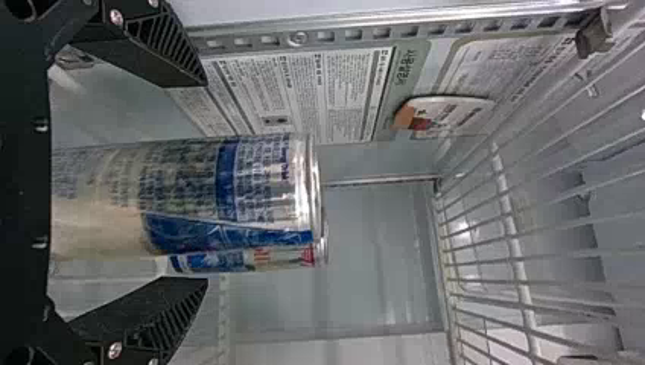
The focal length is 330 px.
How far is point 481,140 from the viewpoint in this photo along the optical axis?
0.966 feet

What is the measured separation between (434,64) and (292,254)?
176mm

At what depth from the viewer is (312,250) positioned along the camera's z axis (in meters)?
0.271

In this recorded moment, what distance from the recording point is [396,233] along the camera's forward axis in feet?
1.446

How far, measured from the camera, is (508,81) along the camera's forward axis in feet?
0.724

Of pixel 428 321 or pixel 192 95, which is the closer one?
pixel 192 95

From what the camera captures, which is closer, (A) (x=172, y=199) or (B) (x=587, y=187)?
(A) (x=172, y=199)

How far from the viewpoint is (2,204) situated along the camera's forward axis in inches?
2.59

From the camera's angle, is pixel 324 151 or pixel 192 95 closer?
pixel 192 95

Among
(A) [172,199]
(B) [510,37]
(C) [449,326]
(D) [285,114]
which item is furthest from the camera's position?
(C) [449,326]

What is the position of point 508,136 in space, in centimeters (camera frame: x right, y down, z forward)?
(13.8, -3.4, 25.0)

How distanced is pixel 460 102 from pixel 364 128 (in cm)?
7.9

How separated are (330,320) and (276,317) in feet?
0.230

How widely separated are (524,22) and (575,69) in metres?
0.042

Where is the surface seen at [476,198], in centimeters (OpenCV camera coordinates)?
(14.7, 1.7, 32.5)

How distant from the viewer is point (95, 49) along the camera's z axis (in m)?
0.121

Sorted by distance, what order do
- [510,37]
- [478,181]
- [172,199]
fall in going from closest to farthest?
[172,199] → [510,37] → [478,181]

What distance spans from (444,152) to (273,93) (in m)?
0.198

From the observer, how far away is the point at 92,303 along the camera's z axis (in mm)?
192

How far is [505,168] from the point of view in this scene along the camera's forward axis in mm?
255

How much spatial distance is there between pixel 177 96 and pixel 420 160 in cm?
25.2

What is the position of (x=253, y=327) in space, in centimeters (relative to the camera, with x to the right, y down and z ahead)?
(-9.5, 18.7, 41.8)

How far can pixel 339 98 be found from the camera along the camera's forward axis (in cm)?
23.0
